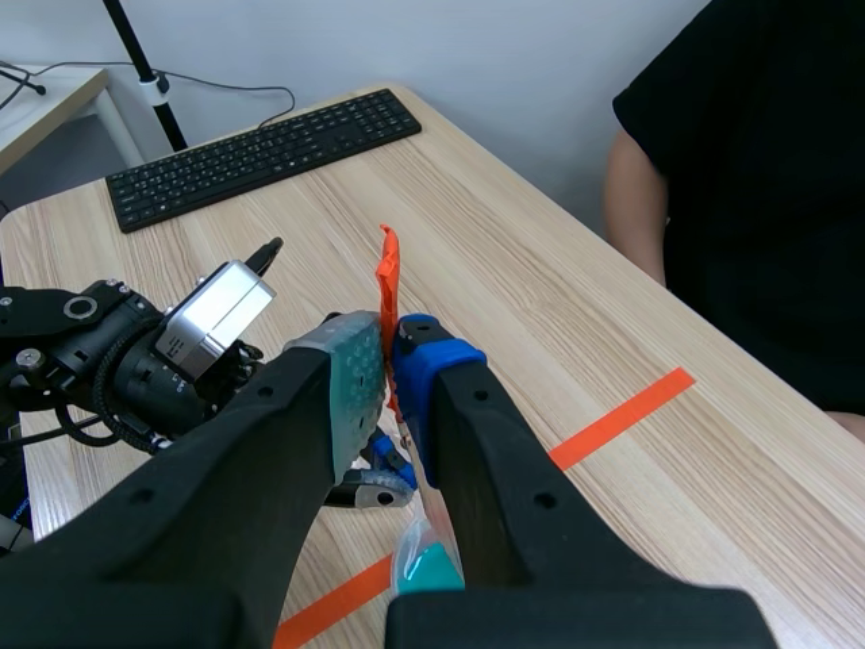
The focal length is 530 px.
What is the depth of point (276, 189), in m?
0.691
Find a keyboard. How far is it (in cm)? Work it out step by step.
Location: (265, 149)
Edge pixels: (112, 206), (405, 108)
Apparent size = √((405 - 112)² + (206 - 108)²) = 309 px
True size ≈ 41.6 cm
Distance from the camera = focal length · true size / apparent size = 530 · 41.6 / 309 = 71.4 cm
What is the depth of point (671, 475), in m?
0.428
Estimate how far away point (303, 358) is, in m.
0.100
